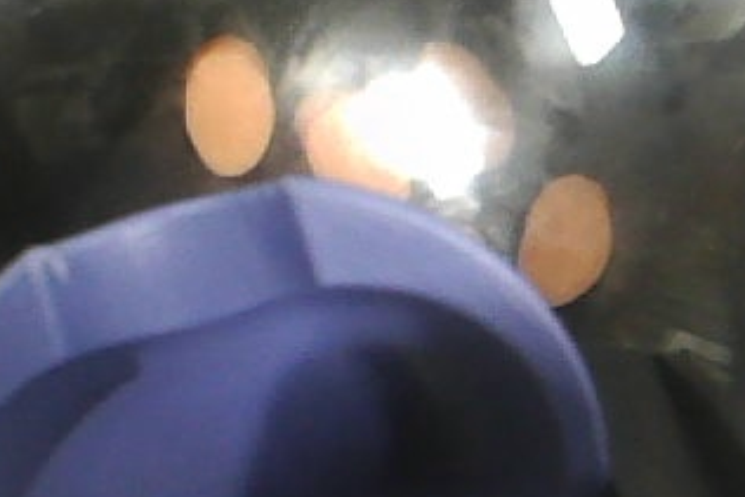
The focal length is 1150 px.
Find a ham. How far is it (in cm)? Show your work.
Position in the image: (229, 107)
Edges: (182, 105), (274, 105)
Span in the image = 274 - 182 = 92 px
Real span ~ 1.6 cm
Depth = focal length * real span / span in the image = 1150 * 1.6 / 92 = 20.0 cm
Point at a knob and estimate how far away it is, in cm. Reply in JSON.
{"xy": [239, 474], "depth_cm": 8.7}
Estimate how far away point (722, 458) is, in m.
0.092
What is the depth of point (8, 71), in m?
0.176
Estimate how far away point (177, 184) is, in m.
0.196
